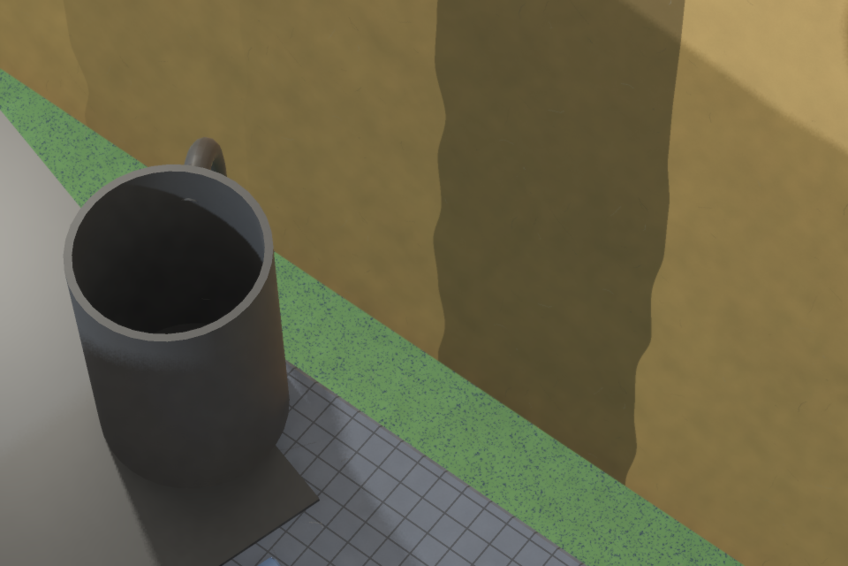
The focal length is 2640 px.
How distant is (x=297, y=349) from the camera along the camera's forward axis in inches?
71.99

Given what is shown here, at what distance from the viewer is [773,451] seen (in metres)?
1.600

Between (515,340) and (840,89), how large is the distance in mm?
472

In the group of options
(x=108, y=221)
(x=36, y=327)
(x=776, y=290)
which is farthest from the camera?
(x=776, y=290)

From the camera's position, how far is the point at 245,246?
0.971 meters

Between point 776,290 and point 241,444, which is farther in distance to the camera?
point 776,290

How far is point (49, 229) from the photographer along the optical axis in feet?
3.497

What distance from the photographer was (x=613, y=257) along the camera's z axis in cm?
155.8

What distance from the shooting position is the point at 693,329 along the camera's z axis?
155.7 centimetres

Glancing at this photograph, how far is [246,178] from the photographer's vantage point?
181.3cm

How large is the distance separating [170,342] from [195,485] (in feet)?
0.351

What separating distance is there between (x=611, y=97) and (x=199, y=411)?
533mm

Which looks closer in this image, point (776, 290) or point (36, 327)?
point (36, 327)

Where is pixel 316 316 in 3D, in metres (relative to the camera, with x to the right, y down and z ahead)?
(-0.075, 0.023, 1.843)

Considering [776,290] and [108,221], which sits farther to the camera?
[776,290]

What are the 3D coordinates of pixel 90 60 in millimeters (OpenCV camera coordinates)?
(-233, -155, 1843)

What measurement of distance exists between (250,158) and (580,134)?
36.8 cm

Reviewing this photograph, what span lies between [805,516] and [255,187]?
0.448m

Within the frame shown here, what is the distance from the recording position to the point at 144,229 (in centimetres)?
97.5

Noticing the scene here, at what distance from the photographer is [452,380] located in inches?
71.43

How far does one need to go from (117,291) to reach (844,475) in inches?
26.98

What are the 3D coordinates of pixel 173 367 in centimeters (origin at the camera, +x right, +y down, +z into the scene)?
(-8.8, 3.0, 92.5)

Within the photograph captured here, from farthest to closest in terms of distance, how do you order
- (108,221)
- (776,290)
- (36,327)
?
(776,290) > (36,327) > (108,221)
